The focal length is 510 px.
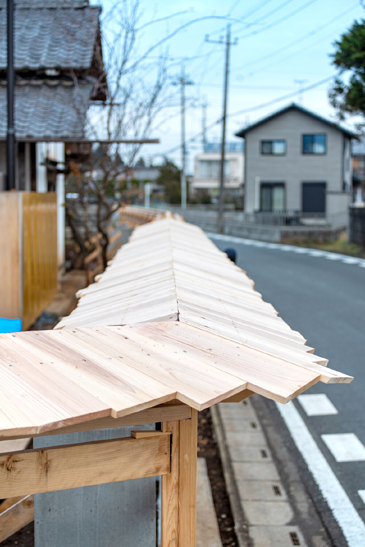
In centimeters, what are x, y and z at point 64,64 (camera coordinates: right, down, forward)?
(-240, -425, 1028)

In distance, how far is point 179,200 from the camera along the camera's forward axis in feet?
171

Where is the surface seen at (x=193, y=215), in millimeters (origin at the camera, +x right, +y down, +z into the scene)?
(810, -4381, 38125)

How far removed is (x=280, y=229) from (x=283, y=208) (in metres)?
8.56

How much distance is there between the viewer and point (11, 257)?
24.4ft

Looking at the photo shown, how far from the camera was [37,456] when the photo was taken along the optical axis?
1.91 metres

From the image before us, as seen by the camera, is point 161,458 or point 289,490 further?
point 289,490

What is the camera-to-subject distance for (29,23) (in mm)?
11617

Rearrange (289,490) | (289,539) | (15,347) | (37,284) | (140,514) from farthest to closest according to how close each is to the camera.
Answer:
(37,284) > (289,490) > (289,539) > (140,514) > (15,347)

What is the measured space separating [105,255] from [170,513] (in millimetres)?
9179

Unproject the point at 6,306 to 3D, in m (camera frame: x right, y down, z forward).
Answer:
(-2.61, 0.49, 7.49)

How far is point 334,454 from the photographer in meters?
4.88

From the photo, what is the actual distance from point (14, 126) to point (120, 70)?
3.16 m

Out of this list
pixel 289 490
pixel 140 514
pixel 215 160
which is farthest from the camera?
pixel 215 160

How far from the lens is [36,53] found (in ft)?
34.9

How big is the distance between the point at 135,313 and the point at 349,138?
1345 inches

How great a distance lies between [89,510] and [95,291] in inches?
55.6

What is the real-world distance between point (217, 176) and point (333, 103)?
41.1 m

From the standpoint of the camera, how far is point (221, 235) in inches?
1121

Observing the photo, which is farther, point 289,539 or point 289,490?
point 289,490

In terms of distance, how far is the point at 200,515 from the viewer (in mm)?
3855

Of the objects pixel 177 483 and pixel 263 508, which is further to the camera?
pixel 263 508

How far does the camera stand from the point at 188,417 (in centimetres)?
208
